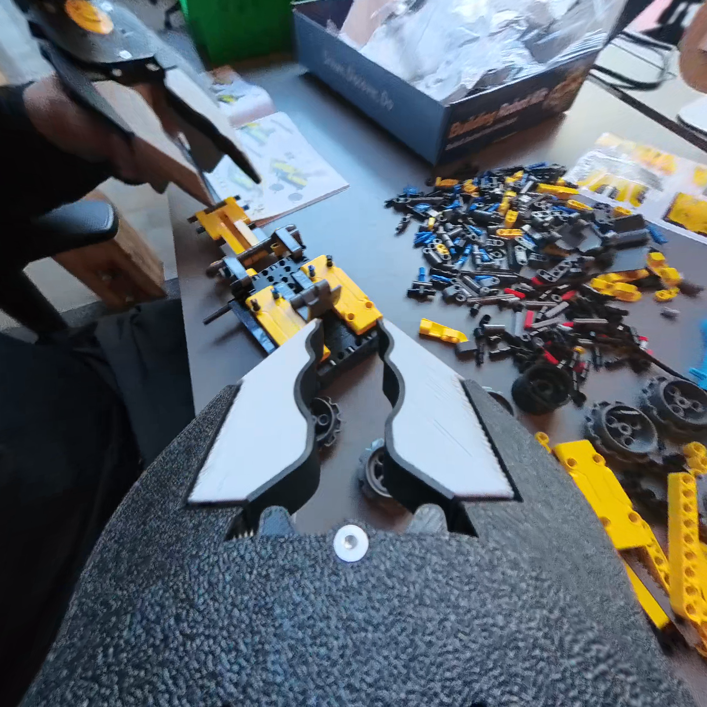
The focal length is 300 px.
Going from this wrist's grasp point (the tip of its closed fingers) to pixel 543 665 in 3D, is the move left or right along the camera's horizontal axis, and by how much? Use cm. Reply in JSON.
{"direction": "right", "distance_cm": 2.6}

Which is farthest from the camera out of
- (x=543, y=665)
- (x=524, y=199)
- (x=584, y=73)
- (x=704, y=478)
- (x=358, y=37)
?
(x=358, y=37)

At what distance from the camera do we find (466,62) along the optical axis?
0.335m

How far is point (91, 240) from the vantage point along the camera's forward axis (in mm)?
349

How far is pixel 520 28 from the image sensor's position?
0.321m

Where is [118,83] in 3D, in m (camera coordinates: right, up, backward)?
(-0.172, 0.198, -0.217)

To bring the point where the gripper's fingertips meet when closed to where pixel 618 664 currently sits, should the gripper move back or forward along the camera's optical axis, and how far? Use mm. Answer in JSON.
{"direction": "back", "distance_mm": 113}

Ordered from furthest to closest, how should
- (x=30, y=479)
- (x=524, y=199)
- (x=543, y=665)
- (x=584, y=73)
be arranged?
(x=584, y=73) > (x=524, y=199) > (x=30, y=479) > (x=543, y=665)

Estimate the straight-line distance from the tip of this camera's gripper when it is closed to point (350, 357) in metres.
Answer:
0.056

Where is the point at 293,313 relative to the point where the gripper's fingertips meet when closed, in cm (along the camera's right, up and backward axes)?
(-4.2, 1.4, -5.6)

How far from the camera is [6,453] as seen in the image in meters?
0.199

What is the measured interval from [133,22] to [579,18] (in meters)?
0.400

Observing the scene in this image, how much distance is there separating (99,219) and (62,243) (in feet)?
0.158

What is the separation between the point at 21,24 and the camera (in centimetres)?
270.0

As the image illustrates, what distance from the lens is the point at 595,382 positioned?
21.4 centimetres

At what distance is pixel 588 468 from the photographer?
178 mm

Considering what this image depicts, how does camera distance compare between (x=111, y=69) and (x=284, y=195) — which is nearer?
(x=111, y=69)

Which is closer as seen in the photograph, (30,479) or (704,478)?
(704,478)

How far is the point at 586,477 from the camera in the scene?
0.176m

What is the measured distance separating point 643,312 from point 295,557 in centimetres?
31.6

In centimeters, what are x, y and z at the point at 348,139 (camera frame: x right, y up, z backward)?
(-0.6, 26.5, -36.8)

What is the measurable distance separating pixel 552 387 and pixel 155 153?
331 mm

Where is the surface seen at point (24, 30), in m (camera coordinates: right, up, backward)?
(-2.903, 2.851, -2.620)

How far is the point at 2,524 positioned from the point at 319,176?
38.7 cm

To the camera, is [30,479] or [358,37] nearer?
[30,479]

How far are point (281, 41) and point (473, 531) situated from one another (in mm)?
700

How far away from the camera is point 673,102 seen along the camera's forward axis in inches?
15.05
